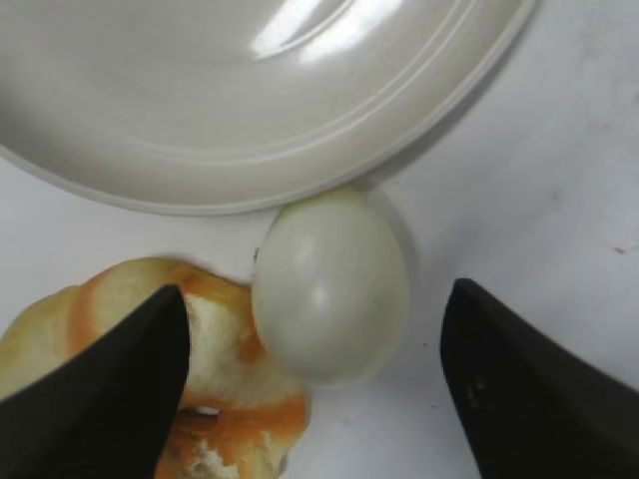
- Determine whether the spot at 503,341 is positioned at a distance of less than 5 cm from the camera. (Y/N)
- N
- Determine whether the spot at 370,242 is positioned at a distance of less than 30 cm from the camera. (Y/N)
- Y
- Determine whether the spot at 90,405 is positioned at a distance of less than 3 cm from the camera. (Y/N)
- N
- Determine whether the spot at 488,107 is positioned at a distance of less than 29 cm from the camera. (Y/N)
- Y
- Determine whether the spot at 226,382 is positioned at a distance of less than 10 cm from the camera. (Y/N)
- N
- Determine whether the spot at 593,402 is positioned at a distance of less than 3.2 cm from the camera. (Y/N)
- N
- the camera and the spot at 5,59 less than 8 cm apart? (Y/N)
- N
- Estimate, in the real 3D scene, the distance from the spot at 370,242 to the spot at 90,405. [cm] A rough figure will do.
- 10 cm
